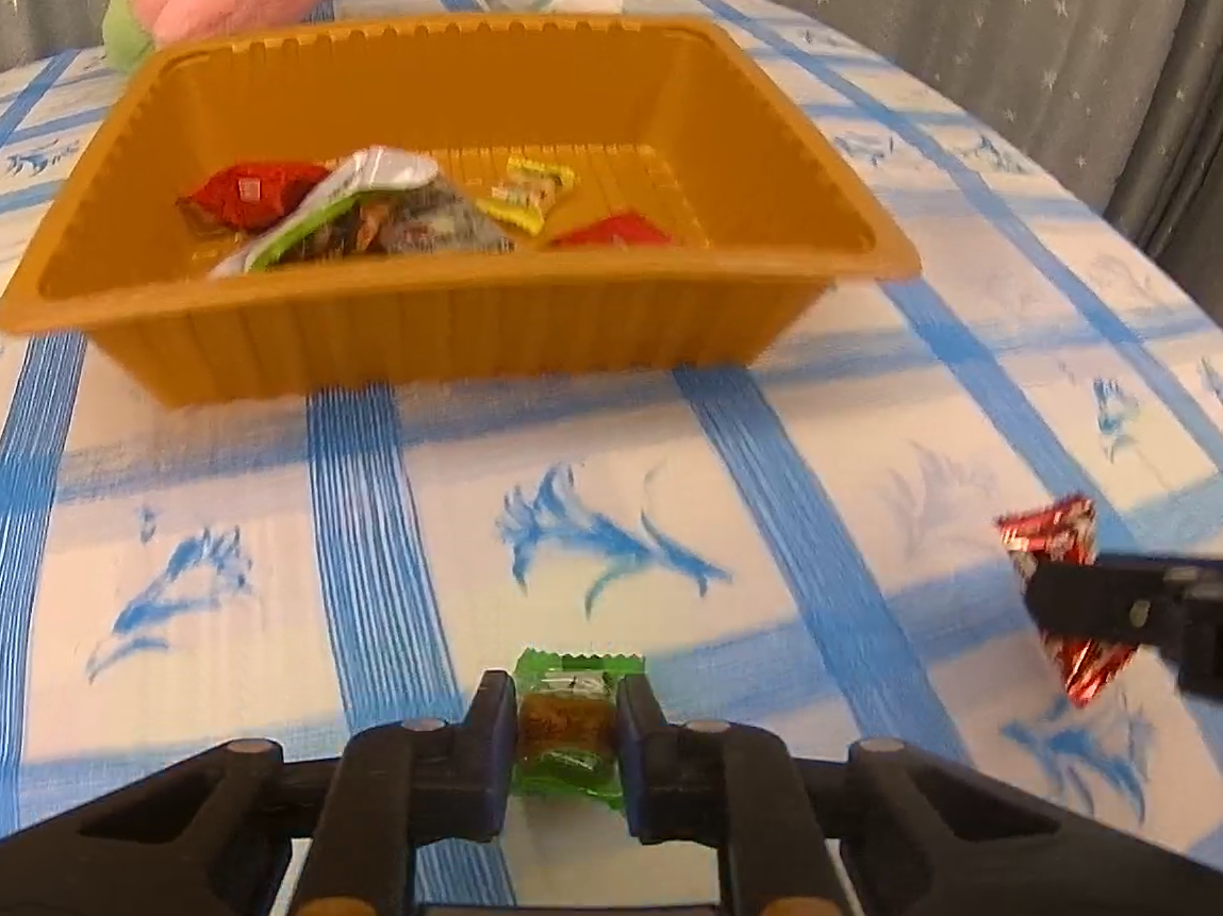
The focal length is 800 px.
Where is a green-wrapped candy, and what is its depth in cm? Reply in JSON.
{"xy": [568, 723], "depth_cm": 13.9}
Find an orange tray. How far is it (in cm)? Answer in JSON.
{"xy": [483, 336], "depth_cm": 23.2}
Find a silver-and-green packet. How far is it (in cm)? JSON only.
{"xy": [363, 219], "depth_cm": 26.3}
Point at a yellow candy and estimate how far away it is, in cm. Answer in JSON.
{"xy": [530, 192], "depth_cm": 31.0}
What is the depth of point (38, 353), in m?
0.253
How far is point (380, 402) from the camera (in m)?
0.246
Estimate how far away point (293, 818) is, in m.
0.088
